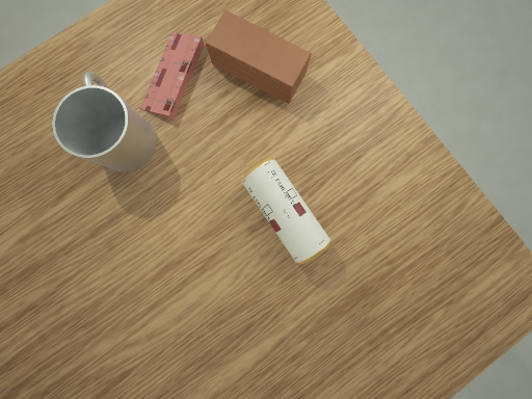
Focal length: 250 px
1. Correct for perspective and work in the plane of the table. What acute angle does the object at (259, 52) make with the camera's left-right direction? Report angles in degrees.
28°
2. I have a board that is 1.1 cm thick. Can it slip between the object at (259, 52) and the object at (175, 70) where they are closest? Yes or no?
Yes
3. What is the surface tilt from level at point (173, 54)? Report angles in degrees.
18°
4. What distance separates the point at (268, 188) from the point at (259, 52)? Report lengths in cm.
18.2 cm
